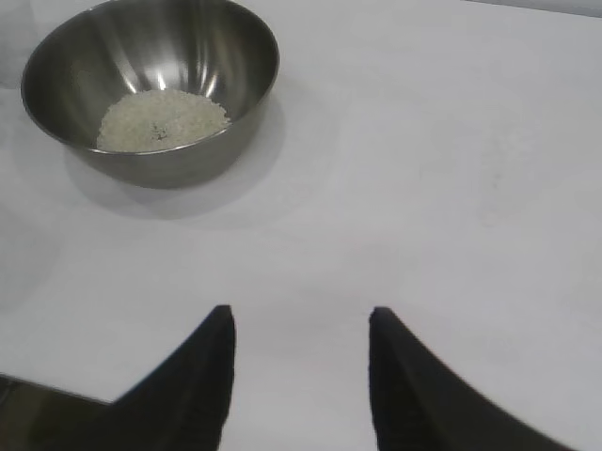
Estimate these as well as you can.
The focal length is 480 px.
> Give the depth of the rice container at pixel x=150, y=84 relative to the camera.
about 14.8 inches
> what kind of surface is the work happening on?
a plain white tabletop
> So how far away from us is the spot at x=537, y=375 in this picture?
about 9.8 inches
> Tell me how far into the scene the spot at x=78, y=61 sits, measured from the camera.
about 13.6 inches
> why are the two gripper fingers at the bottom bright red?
They aren't red, the gripper fingers are black.
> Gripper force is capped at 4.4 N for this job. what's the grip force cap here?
4.4 N
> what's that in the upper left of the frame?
It's a shiny metal bowl with white grains that look like rice in it.
